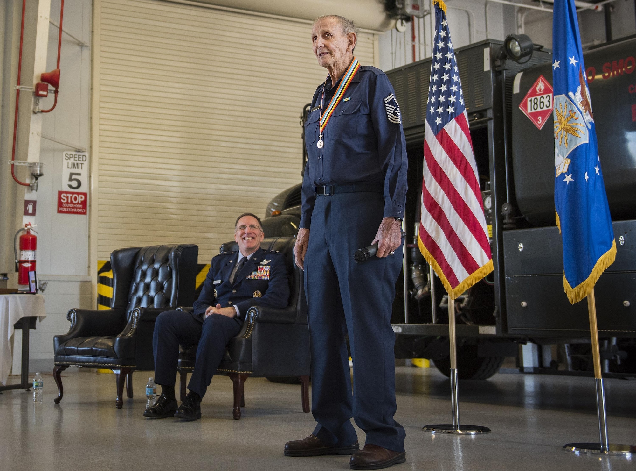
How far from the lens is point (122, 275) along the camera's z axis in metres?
5.59

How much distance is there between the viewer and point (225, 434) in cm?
360

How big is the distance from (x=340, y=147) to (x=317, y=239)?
15.7 inches

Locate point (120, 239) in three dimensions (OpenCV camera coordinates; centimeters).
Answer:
(-248, 5, 876)

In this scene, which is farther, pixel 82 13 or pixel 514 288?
pixel 82 13

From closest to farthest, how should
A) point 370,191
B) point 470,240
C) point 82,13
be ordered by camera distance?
1. point 370,191
2. point 470,240
3. point 82,13

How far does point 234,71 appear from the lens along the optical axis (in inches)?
377

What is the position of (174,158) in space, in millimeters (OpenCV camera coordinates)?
(-1896, -1014, 9180)

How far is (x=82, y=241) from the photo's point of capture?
335 inches

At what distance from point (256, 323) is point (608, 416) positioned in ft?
7.49

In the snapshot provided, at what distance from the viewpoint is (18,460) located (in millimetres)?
2928

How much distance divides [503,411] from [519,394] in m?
1.29

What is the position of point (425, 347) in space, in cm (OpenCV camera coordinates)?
(91, 96, 594)

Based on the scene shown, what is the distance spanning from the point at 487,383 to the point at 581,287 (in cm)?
383

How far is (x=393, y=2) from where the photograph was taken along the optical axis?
9.75 m

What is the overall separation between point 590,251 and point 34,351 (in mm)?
6782

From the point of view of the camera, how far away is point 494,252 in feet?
15.6

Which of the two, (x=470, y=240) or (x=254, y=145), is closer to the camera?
(x=470, y=240)

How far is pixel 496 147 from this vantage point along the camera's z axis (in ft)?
15.6

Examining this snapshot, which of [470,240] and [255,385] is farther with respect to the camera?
[255,385]

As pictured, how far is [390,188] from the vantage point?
2.78 meters

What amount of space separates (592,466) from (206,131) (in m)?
7.45

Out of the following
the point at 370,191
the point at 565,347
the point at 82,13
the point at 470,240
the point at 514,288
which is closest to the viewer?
the point at 370,191
